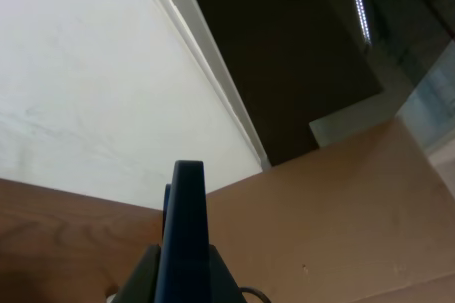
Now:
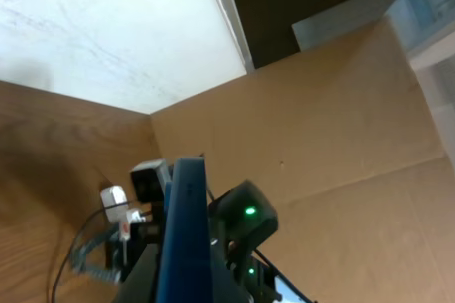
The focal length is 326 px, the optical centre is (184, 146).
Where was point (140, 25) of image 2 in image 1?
[153, 132]
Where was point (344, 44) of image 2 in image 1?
[359, 143]
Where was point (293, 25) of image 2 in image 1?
[310, 123]
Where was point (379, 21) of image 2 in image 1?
[391, 121]
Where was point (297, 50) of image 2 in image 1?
[315, 147]
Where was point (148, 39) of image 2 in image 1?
[161, 143]
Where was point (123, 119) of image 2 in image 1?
[137, 216]
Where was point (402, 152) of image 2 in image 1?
[439, 258]
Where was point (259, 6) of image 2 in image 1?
[271, 108]
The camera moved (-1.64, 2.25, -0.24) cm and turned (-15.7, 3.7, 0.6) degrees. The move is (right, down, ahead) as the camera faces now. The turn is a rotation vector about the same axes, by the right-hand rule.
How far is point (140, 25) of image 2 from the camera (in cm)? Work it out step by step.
Same point in image 1: (153, 132)
Lens distortion: small
Without the rotation = (153, 132) rotated by (15.7, -3.7, -0.6) degrees = (129, 39)
Shift in y = 39 − 25 = 14 px
Pixels from centre = 39 − 146 = -107 px
Depth = (focal length × move down − pixels from centre × move ahead) / shift = (326 × 2.25 − (-107) × (-0.24)) / 14 = (733.5 − 25.68) / 14 = 707.82 / 14 = 50.6 cm
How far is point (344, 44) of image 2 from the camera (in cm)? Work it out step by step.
Same point in image 1: (359, 143)
Lens distortion: small
Without the rotation = (359, 143) rotated by (15.7, -3.7, -0.6) degrees = (339, 51)
Shift in y = 51 − 44 = 7 px, too small to triangulate
Depth by eye ≈ 92.2 cm
